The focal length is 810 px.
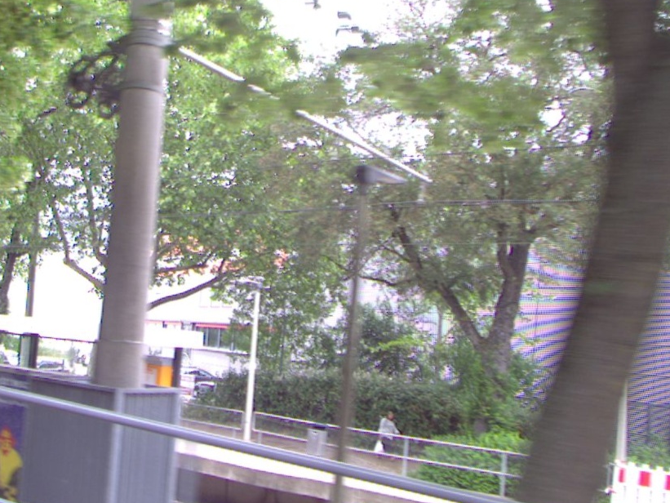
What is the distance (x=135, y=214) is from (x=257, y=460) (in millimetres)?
11067

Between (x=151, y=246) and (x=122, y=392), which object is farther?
(x=151, y=246)

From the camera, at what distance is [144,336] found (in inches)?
302

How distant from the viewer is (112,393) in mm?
7205

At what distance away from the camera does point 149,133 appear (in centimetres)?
784

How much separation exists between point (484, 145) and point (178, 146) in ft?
90.8

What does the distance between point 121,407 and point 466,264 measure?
67.1 ft

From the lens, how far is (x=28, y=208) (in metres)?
33.4

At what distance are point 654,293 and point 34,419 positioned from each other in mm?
6327

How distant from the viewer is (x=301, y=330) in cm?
3887

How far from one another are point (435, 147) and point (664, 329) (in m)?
3.60

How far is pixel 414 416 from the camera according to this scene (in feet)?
95.6

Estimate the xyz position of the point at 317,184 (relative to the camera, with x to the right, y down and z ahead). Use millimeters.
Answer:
(-556, -1773, 22813)

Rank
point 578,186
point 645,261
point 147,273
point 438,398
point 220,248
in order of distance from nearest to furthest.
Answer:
point 645,261, point 147,273, point 578,186, point 438,398, point 220,248

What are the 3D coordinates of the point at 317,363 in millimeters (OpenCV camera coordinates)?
(-826, 4704, 35286)

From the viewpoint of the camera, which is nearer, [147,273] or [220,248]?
[147,273]

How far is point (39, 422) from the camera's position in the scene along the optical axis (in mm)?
7663

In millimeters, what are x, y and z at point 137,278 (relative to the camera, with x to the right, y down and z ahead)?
(-1912, 236, 7605)

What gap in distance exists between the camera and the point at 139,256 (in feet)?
25.1

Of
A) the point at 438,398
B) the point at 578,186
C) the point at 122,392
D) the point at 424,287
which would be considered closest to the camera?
the point at 122,392

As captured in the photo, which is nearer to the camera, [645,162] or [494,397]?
[645,162]

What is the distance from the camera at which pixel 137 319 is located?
7585 mm

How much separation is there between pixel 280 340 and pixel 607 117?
3579cm
